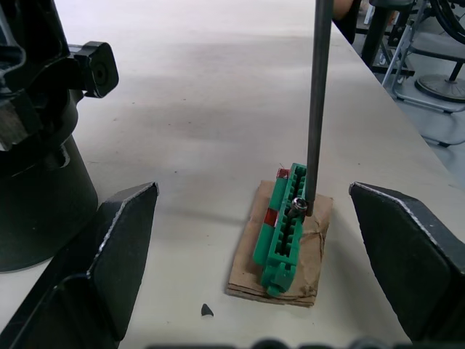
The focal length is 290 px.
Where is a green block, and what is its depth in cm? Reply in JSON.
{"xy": [277, 249], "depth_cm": 8.9}
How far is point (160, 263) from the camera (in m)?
0.095
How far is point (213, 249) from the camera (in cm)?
10.0
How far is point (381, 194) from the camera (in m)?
0.082
